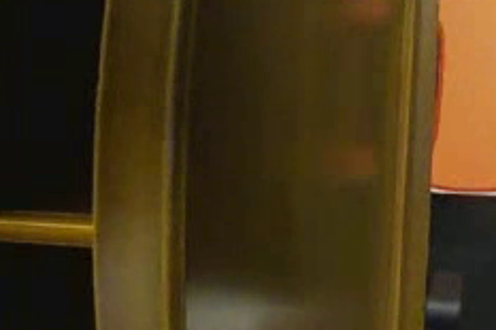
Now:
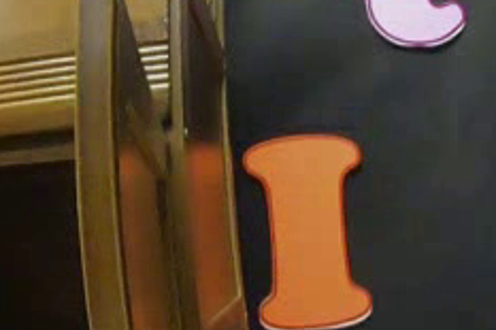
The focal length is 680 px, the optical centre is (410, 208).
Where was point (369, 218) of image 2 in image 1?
out of view
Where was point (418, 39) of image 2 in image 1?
out of view
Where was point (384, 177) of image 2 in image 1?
out of view
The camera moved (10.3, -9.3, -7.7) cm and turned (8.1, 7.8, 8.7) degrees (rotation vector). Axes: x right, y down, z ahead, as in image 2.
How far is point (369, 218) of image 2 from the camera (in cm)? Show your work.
Same point in image 1: out of view, so can't triangulate
Estimated depth ≈ 100.7 cm
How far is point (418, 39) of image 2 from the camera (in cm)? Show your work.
Same point in image 1: out of view, so can't triangulate
Estimated depth ≈ 106.2 cm
